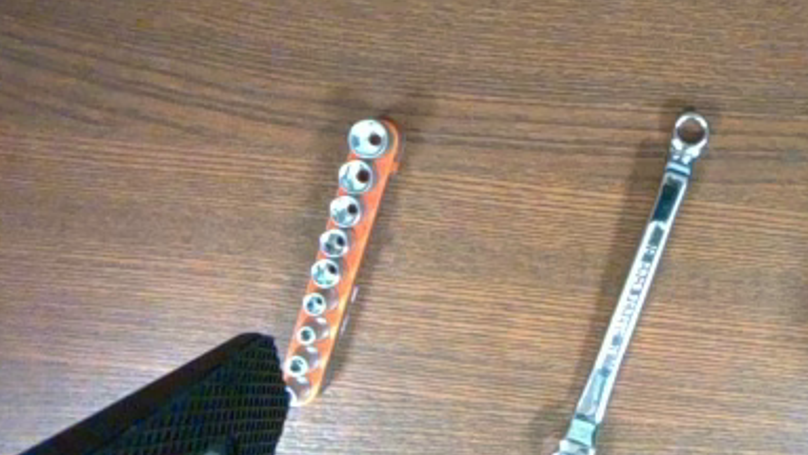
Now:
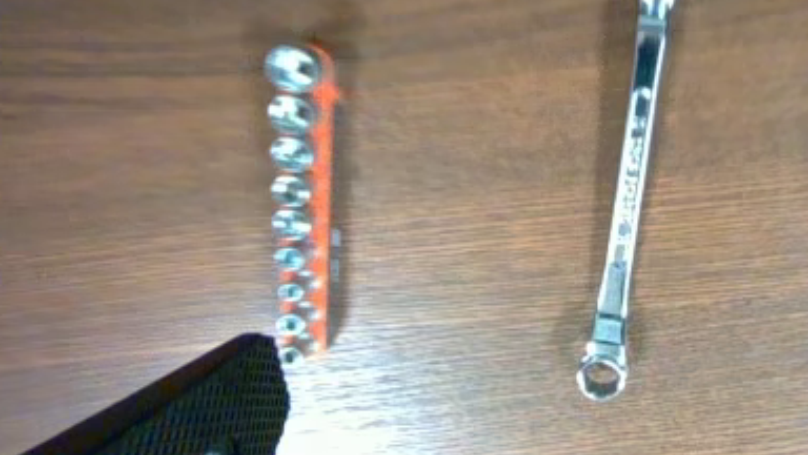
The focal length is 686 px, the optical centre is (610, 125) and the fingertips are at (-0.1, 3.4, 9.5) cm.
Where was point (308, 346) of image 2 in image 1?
[302, 391]
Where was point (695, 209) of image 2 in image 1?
[679, 336]
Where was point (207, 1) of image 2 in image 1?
[305, 64]
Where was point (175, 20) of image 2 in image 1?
[272, 73]
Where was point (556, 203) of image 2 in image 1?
[560, 305]
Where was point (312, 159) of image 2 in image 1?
[358, 218]
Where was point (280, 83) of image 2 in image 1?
[355, 148]
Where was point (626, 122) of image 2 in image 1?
[639, 247]
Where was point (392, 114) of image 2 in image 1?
[435, 195]
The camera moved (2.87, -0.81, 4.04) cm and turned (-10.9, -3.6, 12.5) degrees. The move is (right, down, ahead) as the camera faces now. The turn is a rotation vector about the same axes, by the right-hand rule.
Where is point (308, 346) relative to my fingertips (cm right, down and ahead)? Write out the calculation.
Match in image 1: (302, 391)
Lens distortion: small
With the camera's turn undone = (302, 391) rotated by (10.9, 3.6, -12.5) degrees = (414, 296)
Shift in x = 414 - 308 = 106 px
Pixels from centre = 414 - 610 = -196 px
Depth = (focal length * move right - pixels from centre * move ahead) / shift = (686 * 2.87 - (-196) * 4.04) / 106 = (1968.82 - (-791.84)) / 106 = 2760.66 / 106 = 26.0 cm
Right of the camera ≈ -11.6 cm
Down from the camera ≈ 8.4 cm
Offset = (right, down, depth) - fingertips = (-11.6, 8.4, 26.0) - (-0.1, 3.4, 9.5) = (-11.5, 5.0, 16.5) cm
Between the fingers? no
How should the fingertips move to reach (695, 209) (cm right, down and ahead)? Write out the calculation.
Match in image 1: (679, 336)
Lens distortion: small
With the camera's turn undone = (679, 336) rotated by (10.9, 3.6, -12.5) degrees = (748, 178)
Shift in x = 748 - 695 = 53 px
Pixels from centre = 748 - 610 = 138 px
Depth = (focal length * move right - pixels from centre * move ahead) / shift = (686 * 2.87 - 138 * 4.04) / 53 = (1968.82 - 557.52) / 53 = 1411.3 / 53 = 26.6 cm
Right of the camera = (x - centre x) * depth / focal length = (695 - 610) * 26.6 / 686 = 3.3 cm
Down from the camera = (y - centre y) * depth / focal length = (209 - 125) * 26.6 / 686 = 3.3 cm
Offset = (right, down, depth) - fingertips = (3.3, 3.3, 26.6) - (-0.1, 3.4, 9.5) = (3.4, -0.1, 17.1) cm
Between the fingers? no
